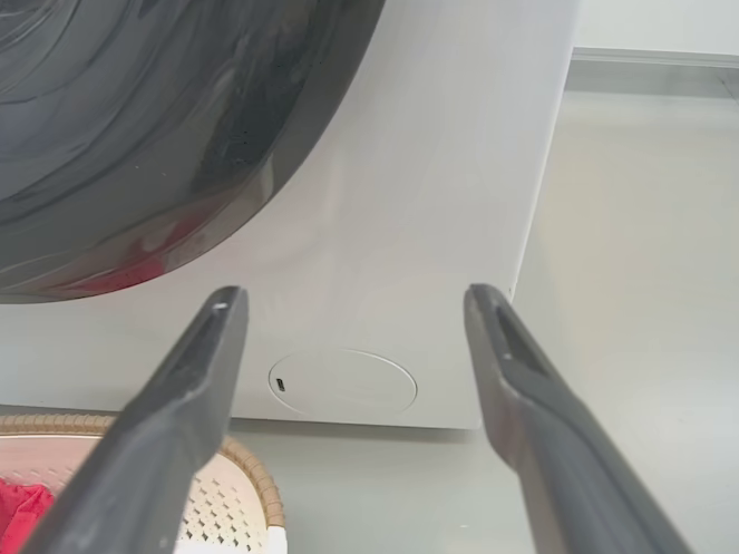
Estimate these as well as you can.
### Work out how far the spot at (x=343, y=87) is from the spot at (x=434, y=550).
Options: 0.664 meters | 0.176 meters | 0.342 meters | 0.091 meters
0.342 meters

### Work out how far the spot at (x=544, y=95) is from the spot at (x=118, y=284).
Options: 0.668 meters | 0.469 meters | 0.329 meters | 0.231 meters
0.231 meters

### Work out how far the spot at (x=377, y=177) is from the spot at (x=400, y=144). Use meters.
0.022 meters

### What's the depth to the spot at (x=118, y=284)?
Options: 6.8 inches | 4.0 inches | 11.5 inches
11.5 inches

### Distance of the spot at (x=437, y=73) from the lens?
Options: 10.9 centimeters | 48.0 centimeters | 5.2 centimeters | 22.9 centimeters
22.9 centimeters

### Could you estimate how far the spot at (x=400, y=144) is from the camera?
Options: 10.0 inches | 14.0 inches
10.0 inches

